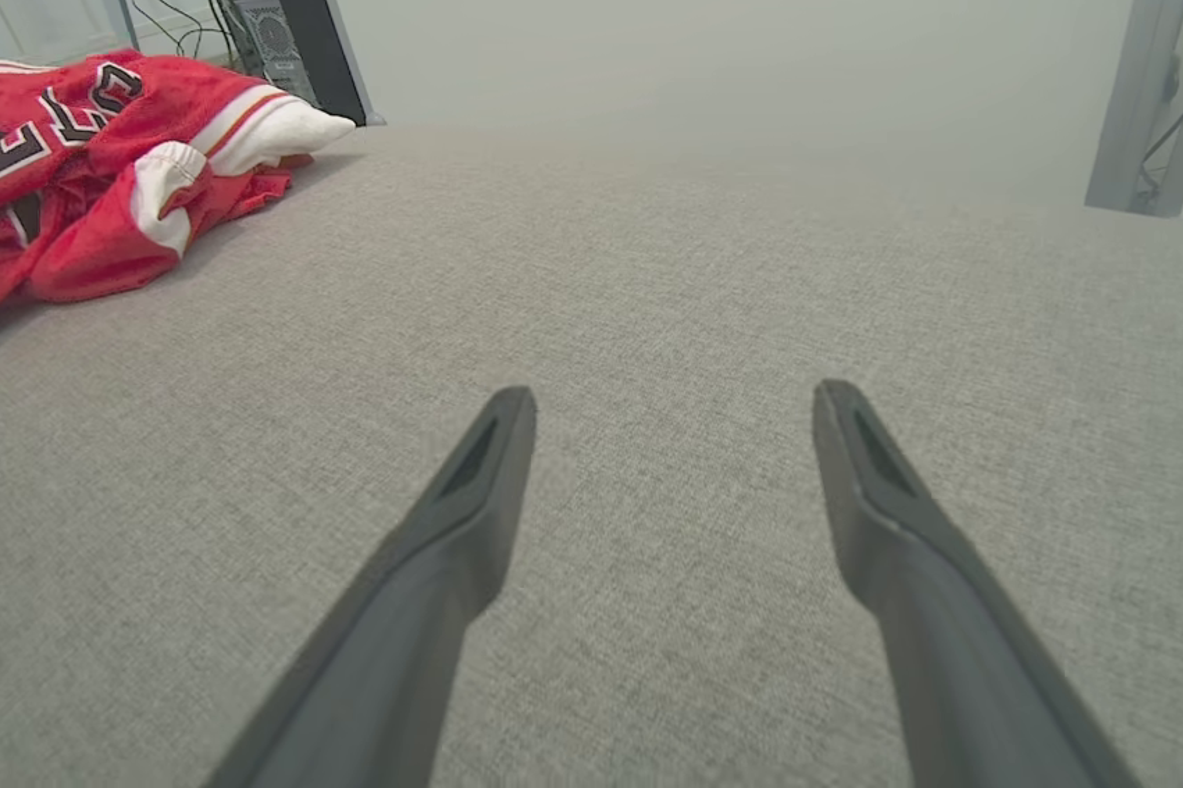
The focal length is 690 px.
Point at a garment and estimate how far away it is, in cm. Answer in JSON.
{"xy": [148, 150], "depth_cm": 32.8}
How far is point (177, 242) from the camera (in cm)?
31.8
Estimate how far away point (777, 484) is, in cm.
17.4
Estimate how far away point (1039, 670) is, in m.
0.060
